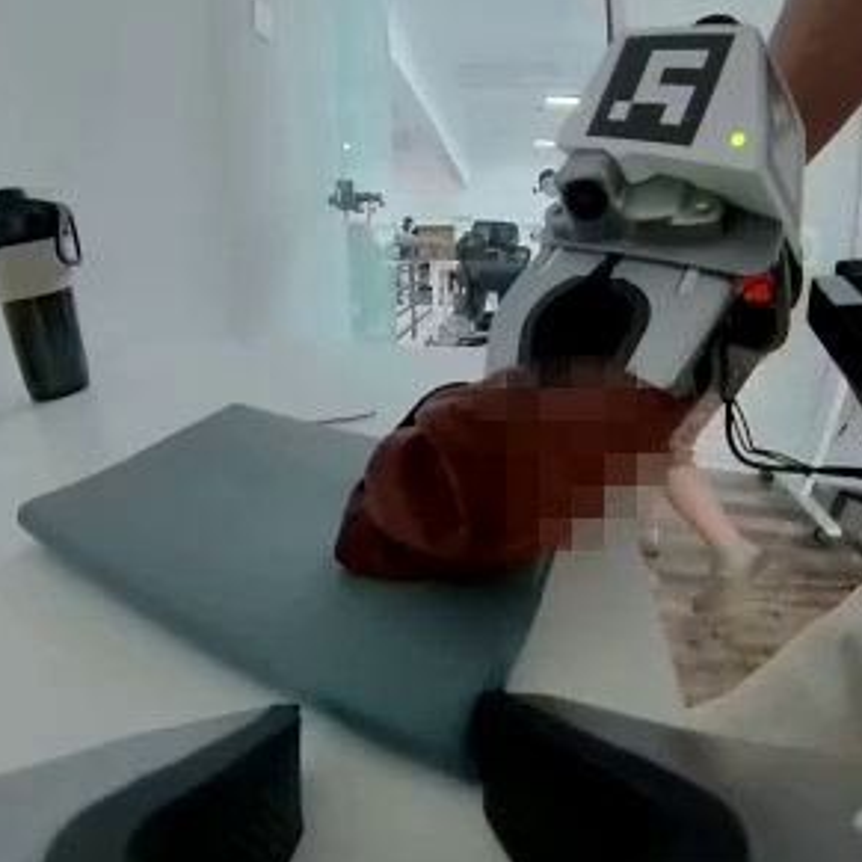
How wide is the red-brown cloth at x=487, y=478 from the gripper's point of view? No need to be exact. -> 55 mm
Along the viewing direction, how far away is the red-brown cloth at x=487, y=478? No need to be exact. -> 125 mm
